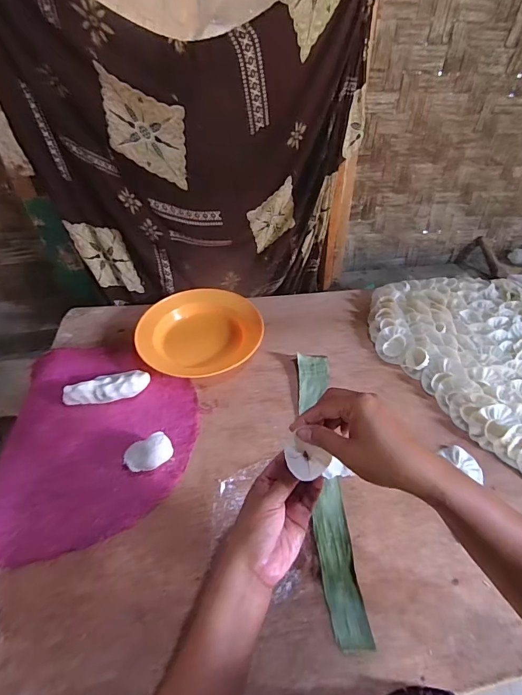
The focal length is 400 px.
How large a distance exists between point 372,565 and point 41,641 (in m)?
0.373

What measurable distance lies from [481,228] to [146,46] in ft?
2.783

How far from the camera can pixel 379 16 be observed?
599 millimetres

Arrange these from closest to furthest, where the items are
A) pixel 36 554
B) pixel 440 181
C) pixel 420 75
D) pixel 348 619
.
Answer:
pixel 348 619, pixel 36 554, pixel 420 75, pixel 440 181

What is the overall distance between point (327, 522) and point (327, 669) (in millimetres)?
146

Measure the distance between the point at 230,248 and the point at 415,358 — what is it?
16.32 inches

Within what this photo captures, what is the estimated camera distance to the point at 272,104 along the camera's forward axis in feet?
1.913

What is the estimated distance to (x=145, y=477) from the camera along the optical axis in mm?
603

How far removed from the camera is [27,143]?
615mm

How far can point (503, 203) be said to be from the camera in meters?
0.898

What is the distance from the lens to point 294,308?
814 mm

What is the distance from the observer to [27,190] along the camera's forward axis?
723 mm

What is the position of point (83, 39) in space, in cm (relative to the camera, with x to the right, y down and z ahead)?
(-22.4, -39.8, 51.1)

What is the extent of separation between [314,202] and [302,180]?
4.8 centimetres

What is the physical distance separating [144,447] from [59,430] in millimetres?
144

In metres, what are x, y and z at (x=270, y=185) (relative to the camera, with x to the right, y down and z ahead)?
(0.020, -0.289, 0.683)

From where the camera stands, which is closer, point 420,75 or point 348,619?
point 348,619

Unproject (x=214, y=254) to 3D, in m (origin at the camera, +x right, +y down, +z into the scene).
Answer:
(-0.088, -0.193, 0.803)

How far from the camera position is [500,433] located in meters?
0.594

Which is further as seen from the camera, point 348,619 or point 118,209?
point 118,209

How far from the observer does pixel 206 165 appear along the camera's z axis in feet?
2.139

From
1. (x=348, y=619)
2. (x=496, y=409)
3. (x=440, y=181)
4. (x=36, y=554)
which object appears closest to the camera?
(x=348, y=619)

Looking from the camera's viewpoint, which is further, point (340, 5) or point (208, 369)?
point (208, 369)
